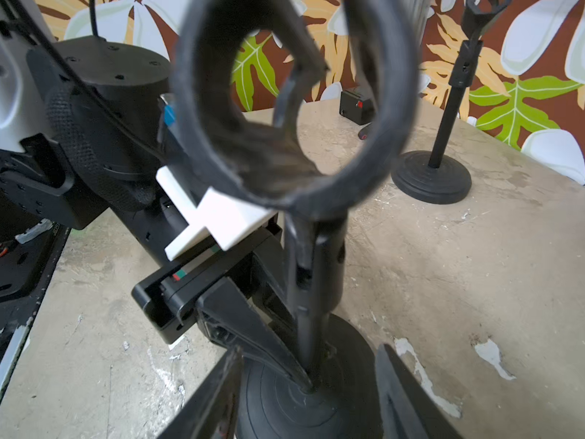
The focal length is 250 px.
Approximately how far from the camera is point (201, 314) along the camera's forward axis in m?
0.14

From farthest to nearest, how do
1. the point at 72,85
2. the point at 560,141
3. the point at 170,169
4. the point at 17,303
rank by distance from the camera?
the point at 560,141, the point at 17,303, the point at 72,85, the point at 170,169

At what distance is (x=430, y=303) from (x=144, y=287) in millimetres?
240

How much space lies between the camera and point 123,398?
7.82 inches

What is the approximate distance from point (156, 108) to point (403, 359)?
249 mm

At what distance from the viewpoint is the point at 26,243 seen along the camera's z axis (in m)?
0.30

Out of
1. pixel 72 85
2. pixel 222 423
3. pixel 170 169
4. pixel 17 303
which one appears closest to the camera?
pixel 222 423

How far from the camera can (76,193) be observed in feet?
0.62

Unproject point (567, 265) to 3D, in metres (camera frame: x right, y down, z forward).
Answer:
(0.308, 0.047, 0.255)

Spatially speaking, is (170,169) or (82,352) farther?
(82,352)

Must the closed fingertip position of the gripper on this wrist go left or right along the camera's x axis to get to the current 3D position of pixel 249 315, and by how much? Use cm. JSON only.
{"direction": "left", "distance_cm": 3.0}

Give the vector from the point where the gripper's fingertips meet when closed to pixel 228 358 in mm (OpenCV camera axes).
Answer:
(-29, -5, -8)

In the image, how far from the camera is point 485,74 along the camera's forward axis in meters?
0.49

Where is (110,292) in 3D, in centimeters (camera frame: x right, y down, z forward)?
(-18.6, 6.9, 26.5)

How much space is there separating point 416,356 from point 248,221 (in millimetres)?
197

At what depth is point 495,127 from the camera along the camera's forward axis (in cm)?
49.0

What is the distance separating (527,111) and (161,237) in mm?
617

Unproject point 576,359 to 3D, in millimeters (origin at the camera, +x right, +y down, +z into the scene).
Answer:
(240, 111, 193)

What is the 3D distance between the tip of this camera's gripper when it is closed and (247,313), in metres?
0.06

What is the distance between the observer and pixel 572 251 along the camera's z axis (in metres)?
0.27

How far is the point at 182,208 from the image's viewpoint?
11.4 centimetres

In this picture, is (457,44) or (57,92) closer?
(57,92)

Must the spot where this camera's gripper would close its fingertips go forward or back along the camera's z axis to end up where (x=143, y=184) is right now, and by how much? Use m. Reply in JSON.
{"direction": "forward", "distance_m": 0.075}

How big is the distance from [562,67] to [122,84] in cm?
60.0

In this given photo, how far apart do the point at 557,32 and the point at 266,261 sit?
57.6 cm

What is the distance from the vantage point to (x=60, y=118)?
5.57 inches

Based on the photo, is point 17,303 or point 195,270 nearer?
point 195,270
